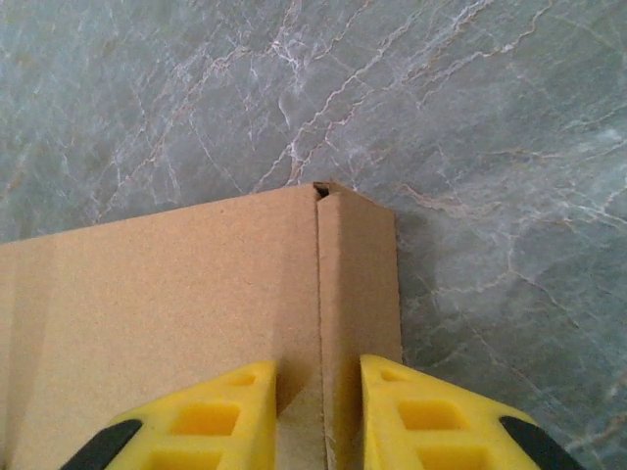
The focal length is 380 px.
point <134, 402> depth from viewpoint:
121 millimeters
spatial distance point <580, 44> to point <445, 220>:
56 millimeters
dist point <134, 402> to point <489, 35>:
155 millimeters
depth reading for point <551, 248>:
99 millimeters
point <580, 44> z distance from camera:
98 millimeters
point <489, 35> distance to camera:
110 millimeters
